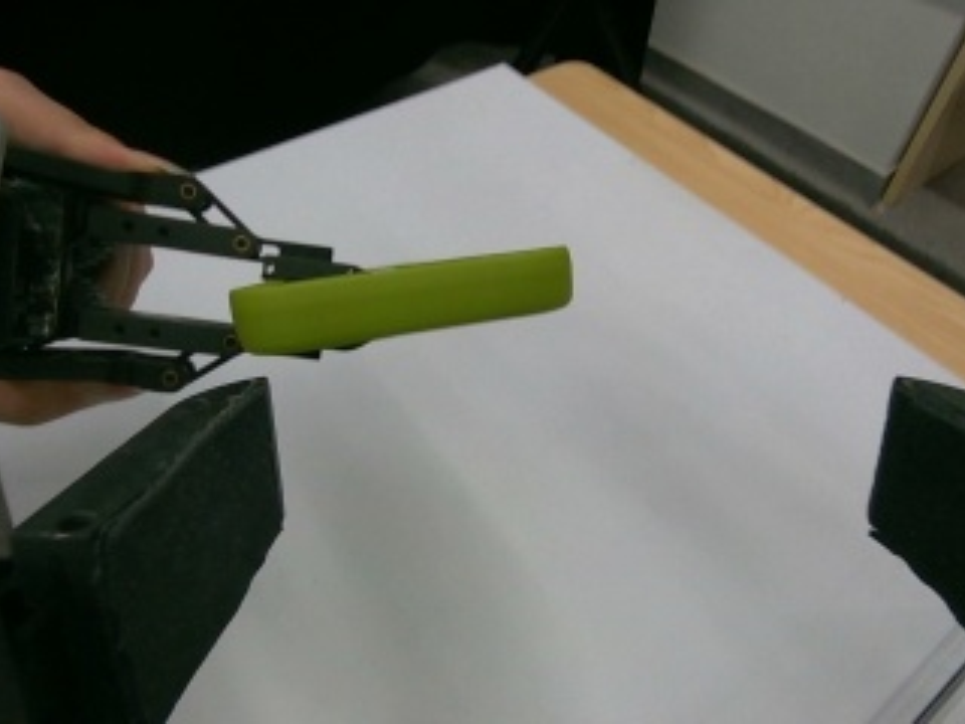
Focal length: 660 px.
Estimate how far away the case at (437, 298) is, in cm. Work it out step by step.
Real size: about 7.0 cm
Endpoints: (232, 325), (570, 281)
Apparent size = sqrt((570 - 232)^2 + (325 - 281)^2) = 341 px
Distance = focal length * real size / apparent size = 660 * 7.0 / 341 = 13.5 cm
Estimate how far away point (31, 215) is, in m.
0.190
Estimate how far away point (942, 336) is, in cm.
45.6
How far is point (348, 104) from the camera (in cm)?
137.5
